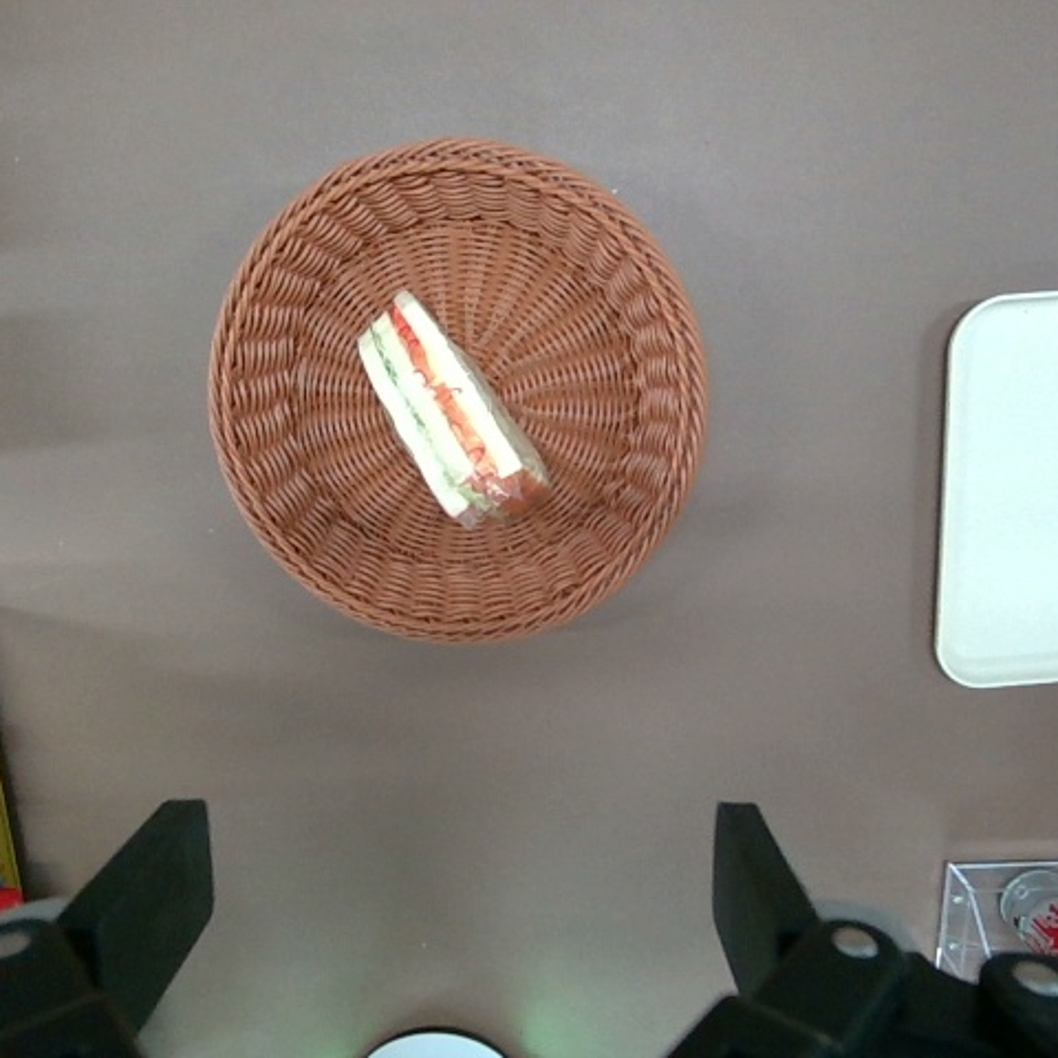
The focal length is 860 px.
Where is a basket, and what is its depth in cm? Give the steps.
Position in the image: (296, 530)
Edge pixels: (458, 139), (458, 640)
Size in pixels = 640 - 139 = 501 px
Real size ~ 28.9 cm
Distance = focal length * real size / size in pixels = 860 * 28.9 / 501 = 49.6 cm
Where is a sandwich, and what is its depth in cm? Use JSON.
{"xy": [450, 411], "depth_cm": 45.8}
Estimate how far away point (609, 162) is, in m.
0.52
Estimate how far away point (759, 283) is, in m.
0.54
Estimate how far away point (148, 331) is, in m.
0.54
